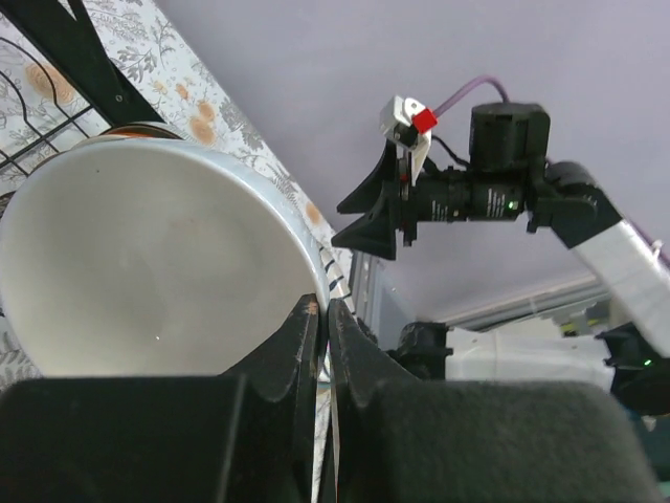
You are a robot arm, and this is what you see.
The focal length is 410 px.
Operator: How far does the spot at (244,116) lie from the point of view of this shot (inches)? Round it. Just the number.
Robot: 25
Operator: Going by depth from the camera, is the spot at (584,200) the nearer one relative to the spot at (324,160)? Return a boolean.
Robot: true
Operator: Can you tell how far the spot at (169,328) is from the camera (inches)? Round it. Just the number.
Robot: 7
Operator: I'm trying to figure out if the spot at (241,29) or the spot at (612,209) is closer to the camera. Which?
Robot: spot at (612,209)
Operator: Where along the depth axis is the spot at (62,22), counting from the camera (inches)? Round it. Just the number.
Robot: 13
